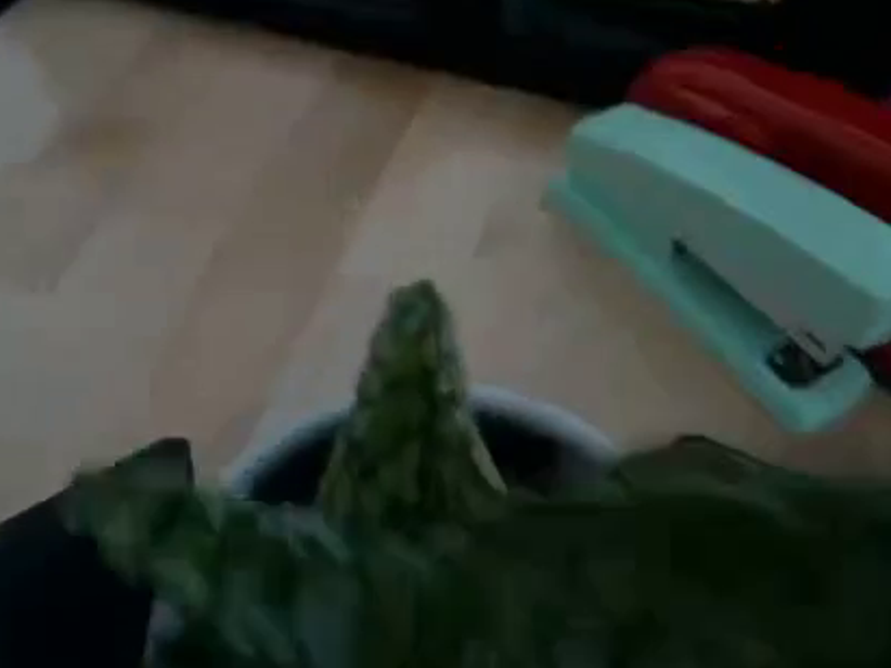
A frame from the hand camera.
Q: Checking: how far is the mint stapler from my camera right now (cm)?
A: It's about 18 cm away.
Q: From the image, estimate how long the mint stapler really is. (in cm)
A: 11 cm.
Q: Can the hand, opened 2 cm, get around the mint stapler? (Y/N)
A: N
